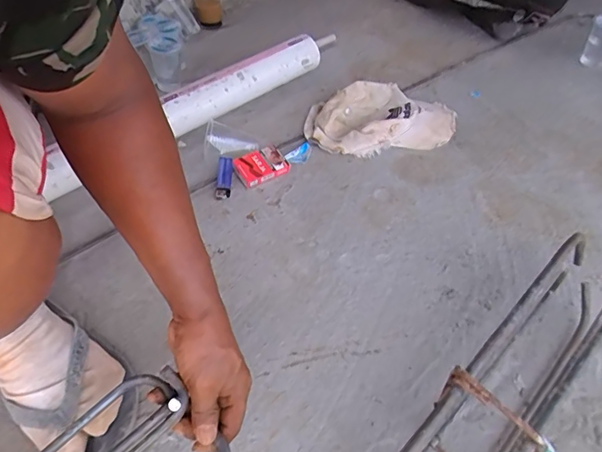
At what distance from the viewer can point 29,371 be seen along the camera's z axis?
0.495 metres

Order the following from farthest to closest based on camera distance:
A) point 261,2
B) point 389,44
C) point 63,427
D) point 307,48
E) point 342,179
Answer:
1. point 261,2
2. point 389,44
3. point 307,48
4. point 342,179
5. point 63,427

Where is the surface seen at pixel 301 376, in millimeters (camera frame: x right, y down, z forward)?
(0, 187, 565)

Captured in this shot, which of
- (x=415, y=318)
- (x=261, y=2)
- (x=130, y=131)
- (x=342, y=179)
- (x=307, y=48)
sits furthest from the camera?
(x=261, y=2)

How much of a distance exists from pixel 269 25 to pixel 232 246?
3.217ft

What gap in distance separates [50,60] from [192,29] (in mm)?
1030

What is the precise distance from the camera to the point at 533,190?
825 millimetres

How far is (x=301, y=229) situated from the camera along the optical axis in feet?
2.413

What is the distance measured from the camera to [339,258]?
2.278 ft

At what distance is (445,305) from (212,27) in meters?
1.004

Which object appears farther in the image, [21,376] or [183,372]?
[21,376]

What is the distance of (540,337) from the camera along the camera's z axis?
61.4 centimetres

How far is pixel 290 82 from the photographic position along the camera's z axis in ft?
3.328

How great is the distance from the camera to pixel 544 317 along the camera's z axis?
628 millimetres

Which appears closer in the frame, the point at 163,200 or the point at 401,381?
the point at 163,200

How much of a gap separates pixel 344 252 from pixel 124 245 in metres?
0.339

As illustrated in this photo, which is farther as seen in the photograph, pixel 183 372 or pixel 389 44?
pixel 389 44

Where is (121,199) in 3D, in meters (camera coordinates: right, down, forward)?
(-0.158, -0.023, 0.398)

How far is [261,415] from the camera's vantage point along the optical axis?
1.730 feet

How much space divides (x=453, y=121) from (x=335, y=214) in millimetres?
356

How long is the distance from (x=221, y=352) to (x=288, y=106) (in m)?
0.675

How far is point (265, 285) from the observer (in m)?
0.659

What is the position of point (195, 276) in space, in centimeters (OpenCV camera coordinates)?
(-9.7, 4.6, 41.5)
